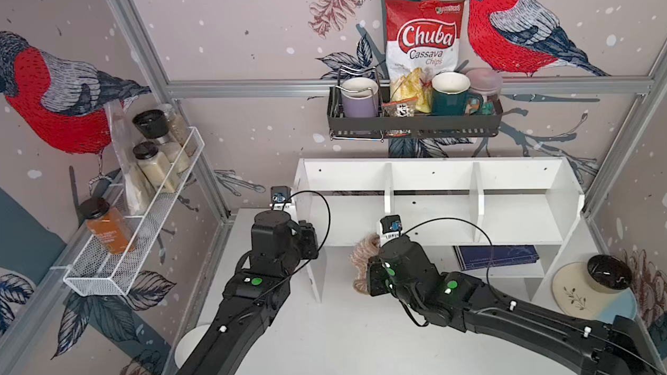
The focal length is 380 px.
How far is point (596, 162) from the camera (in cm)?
119.3
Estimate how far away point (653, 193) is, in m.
0.983
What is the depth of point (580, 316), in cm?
98.0
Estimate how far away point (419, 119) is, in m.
0.883
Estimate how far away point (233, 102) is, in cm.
99.8
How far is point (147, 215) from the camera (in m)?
0.721
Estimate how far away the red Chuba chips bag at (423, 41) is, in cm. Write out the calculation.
Physical size ≈ 16.7 cm
Endpoints: (386, 41), (460, 41)
Apparent size = 460 - 386 = 74 px
Distance from the camera = focal length × physical size / apparent size = 380 × 16.7 / 74 = 85.8 cm
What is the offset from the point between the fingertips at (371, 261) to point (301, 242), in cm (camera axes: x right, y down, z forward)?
-12.7, -4.0, -9.0
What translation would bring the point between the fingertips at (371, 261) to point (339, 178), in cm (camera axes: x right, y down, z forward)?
-7.5, -18.3, 5.8
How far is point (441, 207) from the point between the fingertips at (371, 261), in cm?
21.9
